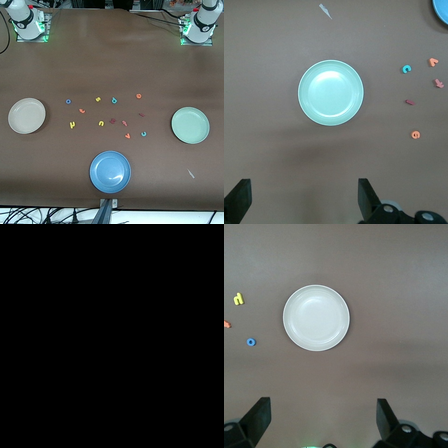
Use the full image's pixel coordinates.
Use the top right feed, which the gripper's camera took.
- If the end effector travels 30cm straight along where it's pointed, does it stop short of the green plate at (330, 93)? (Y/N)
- Y
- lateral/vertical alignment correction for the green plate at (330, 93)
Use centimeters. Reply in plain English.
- Jog 5.4cm right and 9.1cm up.
